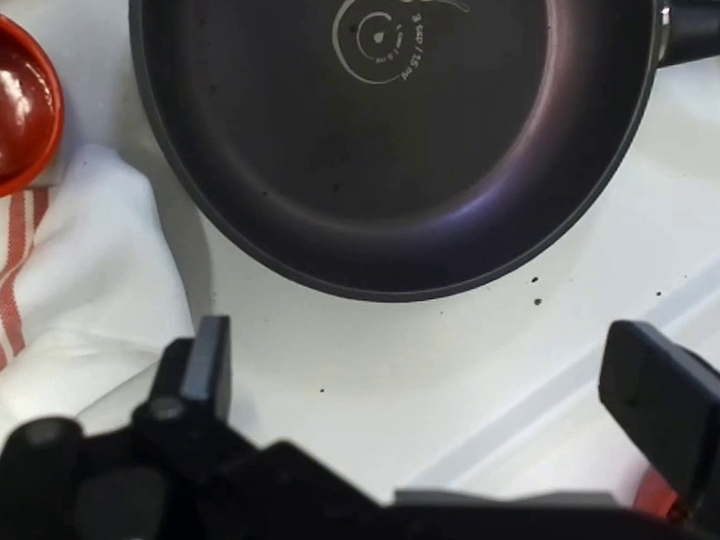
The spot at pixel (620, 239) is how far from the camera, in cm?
About 51.7 centimetres

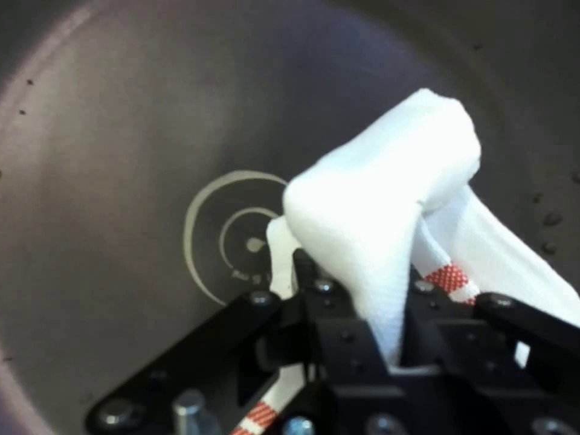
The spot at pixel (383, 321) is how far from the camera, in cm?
About 12.2 centimetres

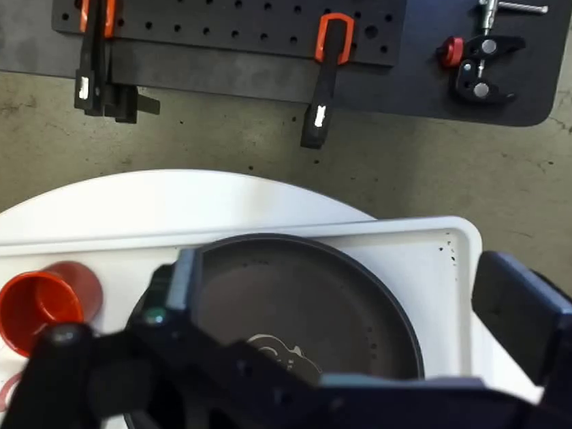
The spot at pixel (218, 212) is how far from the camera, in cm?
About 55.5 centimetres

